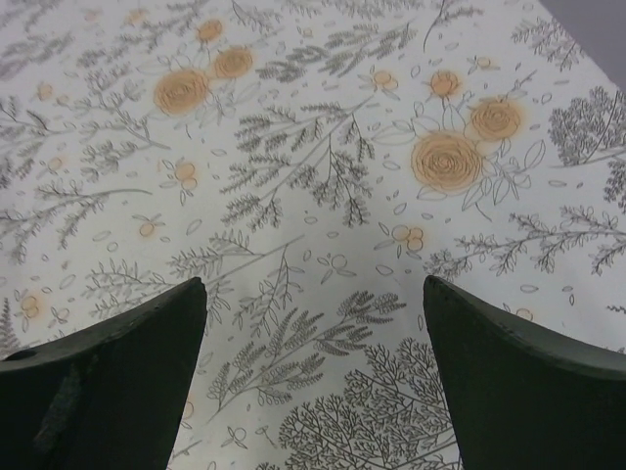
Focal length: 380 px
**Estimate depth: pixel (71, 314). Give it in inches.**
8.4

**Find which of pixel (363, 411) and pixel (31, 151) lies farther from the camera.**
pixel (31, 151)

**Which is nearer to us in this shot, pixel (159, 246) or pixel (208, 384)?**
pixel (208, 384)

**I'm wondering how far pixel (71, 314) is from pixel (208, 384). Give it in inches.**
3.6

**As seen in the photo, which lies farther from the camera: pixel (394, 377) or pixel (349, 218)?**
pixel (349, 218)

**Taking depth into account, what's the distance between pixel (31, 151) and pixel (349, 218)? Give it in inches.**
8.8

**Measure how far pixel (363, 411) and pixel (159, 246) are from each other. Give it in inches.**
5.6

